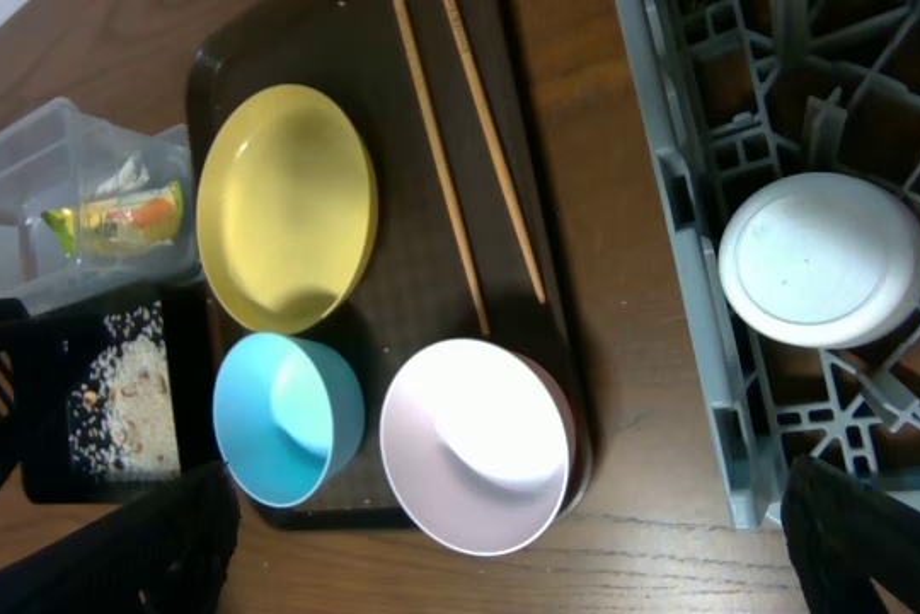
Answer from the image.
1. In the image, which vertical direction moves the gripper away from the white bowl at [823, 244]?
Down.
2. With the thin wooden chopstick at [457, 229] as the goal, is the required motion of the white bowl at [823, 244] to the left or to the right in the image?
Left.
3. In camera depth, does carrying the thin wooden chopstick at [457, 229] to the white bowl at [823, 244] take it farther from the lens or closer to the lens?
Closer.
